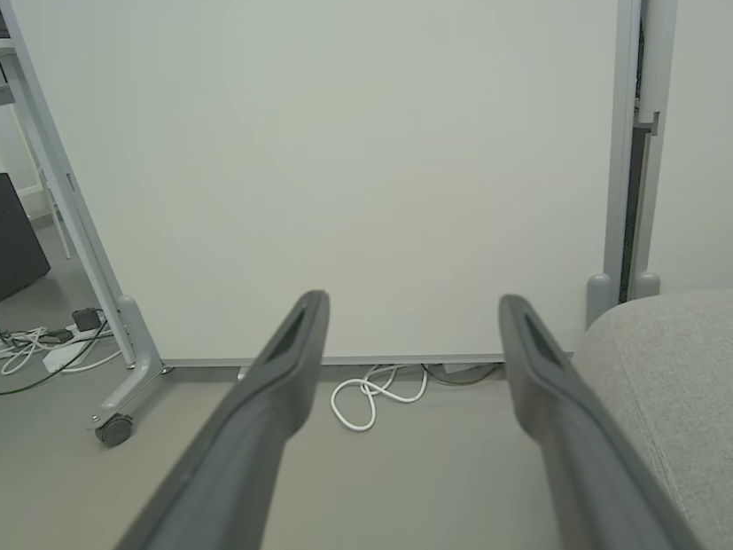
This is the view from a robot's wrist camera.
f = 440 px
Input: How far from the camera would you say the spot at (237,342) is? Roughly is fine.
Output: Looks like 971 mm.
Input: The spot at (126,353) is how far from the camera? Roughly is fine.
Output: Its depth is about 1193 mm.
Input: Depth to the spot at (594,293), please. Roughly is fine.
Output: That's 723 mm.
